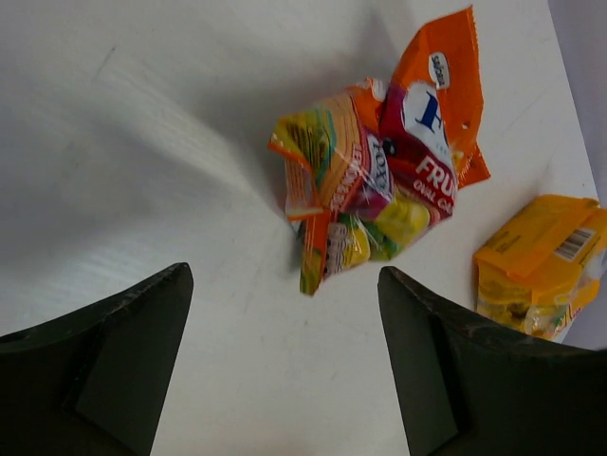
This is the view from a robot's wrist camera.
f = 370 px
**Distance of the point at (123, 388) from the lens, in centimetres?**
9.4 cm.

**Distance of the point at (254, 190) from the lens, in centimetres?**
19.8 cm.

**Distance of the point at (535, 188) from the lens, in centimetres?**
40.2 cm.

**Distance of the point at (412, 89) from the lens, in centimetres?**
19.1 cm.

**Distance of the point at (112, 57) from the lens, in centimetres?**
14.2 cm.

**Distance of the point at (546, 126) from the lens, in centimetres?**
36.9 cm.

